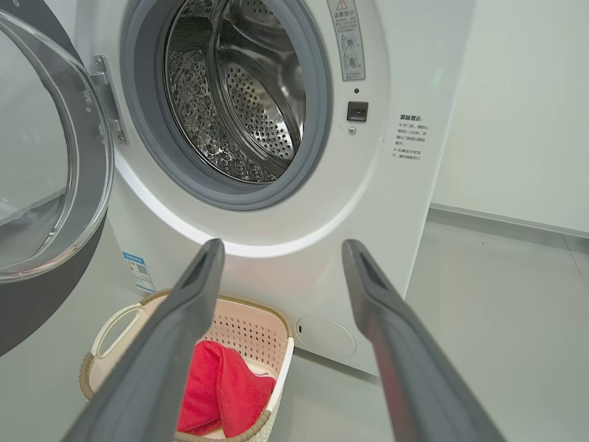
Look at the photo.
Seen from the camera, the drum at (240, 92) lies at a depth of 79.2 cm.
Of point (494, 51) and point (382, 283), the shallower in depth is point (382, 283).
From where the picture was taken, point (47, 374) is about 51.6 cm away.
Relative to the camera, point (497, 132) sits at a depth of 81.8 cm.
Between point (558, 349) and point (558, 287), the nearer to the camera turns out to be point (558, 349).
